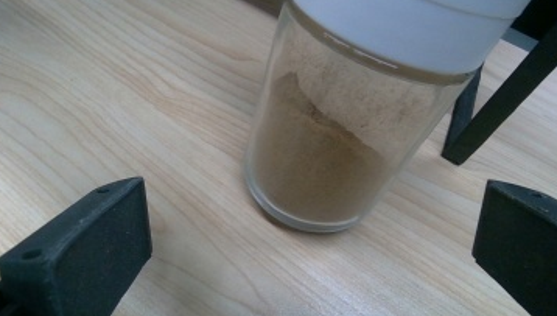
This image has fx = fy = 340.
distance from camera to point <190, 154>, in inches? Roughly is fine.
4 in.
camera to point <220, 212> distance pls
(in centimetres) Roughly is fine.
9 cm.
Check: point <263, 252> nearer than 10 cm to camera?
Yes.
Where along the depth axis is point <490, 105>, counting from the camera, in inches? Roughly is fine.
4 in.
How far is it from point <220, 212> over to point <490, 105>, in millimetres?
95 mm.
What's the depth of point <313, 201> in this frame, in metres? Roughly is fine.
0.08 m.
